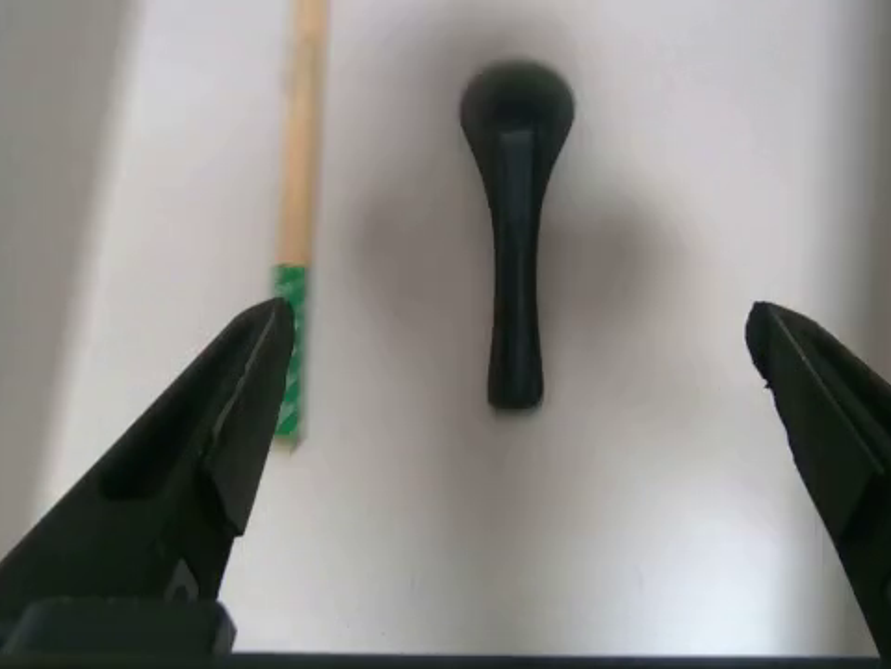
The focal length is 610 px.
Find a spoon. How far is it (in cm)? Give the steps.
Location: (515, 242)
Endpoints: (516, 62), (516, 409)
Apparent size = 409 - 62 = 347 px
Actual size ≈ 14.1 cm
Depth = focal length × actual size / apparent size = 610 × 14.1 / 347 = 24.8 cm
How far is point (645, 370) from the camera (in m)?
0.245
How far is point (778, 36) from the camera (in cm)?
24.1
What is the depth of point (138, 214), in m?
0.259
